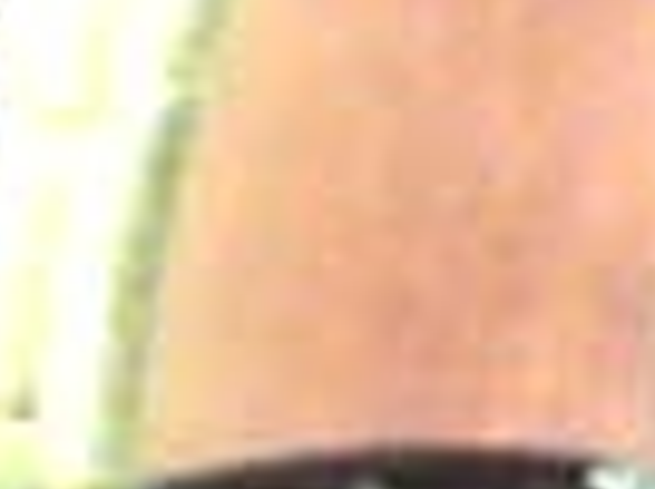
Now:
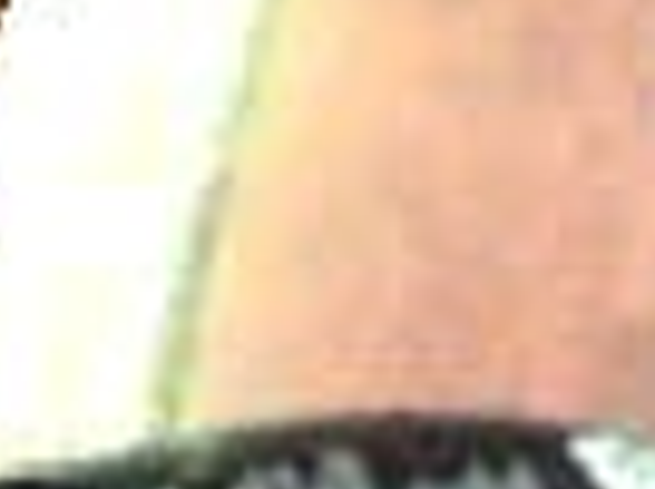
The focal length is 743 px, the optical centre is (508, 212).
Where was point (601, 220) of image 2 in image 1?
[531, 64]
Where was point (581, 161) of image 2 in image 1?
[517, 28]
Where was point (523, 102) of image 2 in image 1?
out of view
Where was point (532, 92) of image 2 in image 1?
out of view
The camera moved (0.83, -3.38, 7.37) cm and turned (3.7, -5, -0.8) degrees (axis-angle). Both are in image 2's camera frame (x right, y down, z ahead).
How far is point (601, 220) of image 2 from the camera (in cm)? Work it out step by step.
In image 1: (531, 64)
Lens distortion: small
With the camera's turn undone = (531, 64) rotated by (-3.7, 5, 0.8) degrees = (597, 113)
Parallax in y = 113 - 220 = -107 px
Pixels from centre = 113 - 212 = -99 px
Depth = (focal length × move down - pixels from centre × move ahead) / parallax = (743 × (-3.38) - (-99) × 7.37) / (-107) = (-2511.34 - (-729.63)) / (-107) = -1781.71 / (-107) = 16.7 cm
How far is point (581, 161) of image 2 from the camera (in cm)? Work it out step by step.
In image 1: (517, 28)
Lens distortion: small
With the camera's turn undone = (517, 28) rotated by (-3.7, 5, 0.8) degrees = (584, 78)
Parallax in y = 78 - 161 = -83 px
Pixels from centre = 78 - 212 = -134 px
Depth = (focal length × move down - pixels from centre × move ahead) / parallax = (743 × (-3.38) - (-134) × 7.37) / (-83) = (-2511.34 - (-987.58)) / (-83) = -1523.76 / (-83) = 18.4 cm
